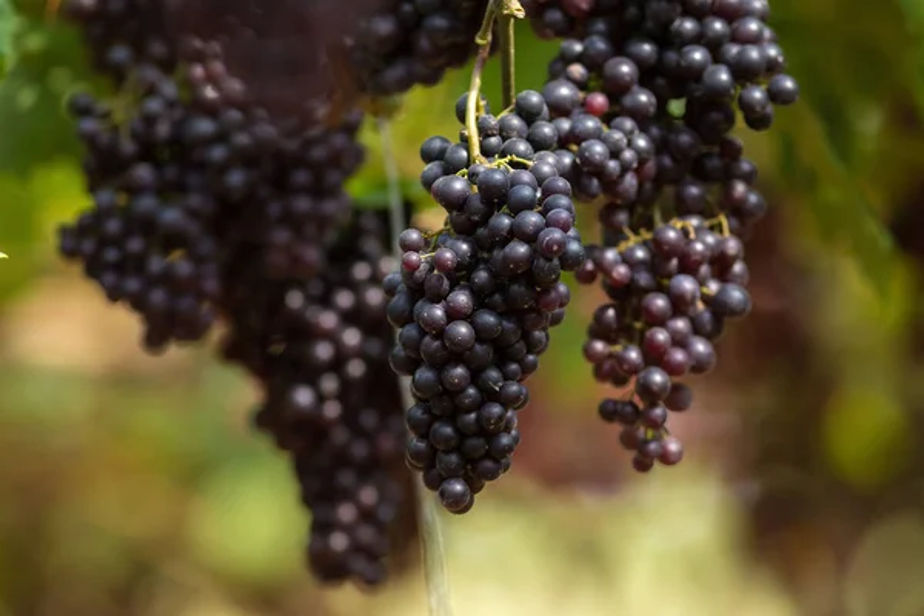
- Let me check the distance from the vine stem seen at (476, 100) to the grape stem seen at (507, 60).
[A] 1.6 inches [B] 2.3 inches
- A
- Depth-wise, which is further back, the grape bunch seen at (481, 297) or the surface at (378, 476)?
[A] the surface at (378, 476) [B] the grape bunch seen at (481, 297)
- A
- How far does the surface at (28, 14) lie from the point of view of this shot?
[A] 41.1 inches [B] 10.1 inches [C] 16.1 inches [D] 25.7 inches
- A
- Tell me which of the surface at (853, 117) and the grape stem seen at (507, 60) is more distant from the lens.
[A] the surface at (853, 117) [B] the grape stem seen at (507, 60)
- A
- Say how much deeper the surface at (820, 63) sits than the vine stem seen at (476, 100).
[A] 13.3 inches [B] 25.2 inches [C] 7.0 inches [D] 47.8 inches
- A
